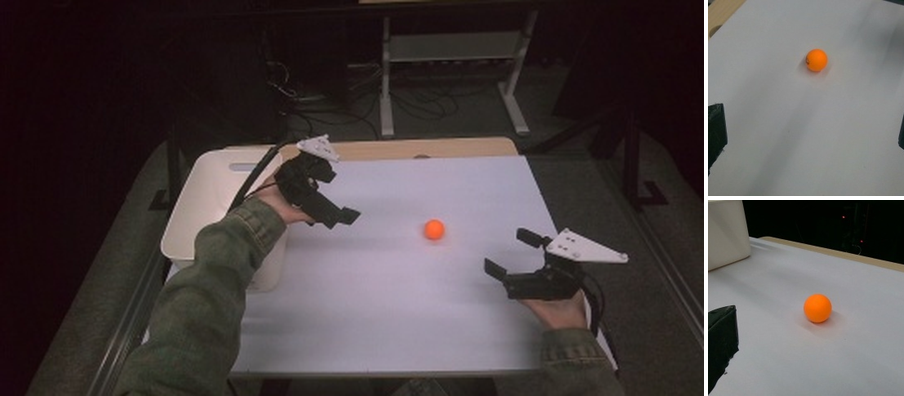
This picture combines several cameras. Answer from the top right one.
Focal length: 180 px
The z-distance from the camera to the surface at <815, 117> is 30 cm.
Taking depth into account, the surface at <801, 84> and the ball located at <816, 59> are 5 cm apart.
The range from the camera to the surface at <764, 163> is 27 cm.
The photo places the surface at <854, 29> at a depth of 40 cm.
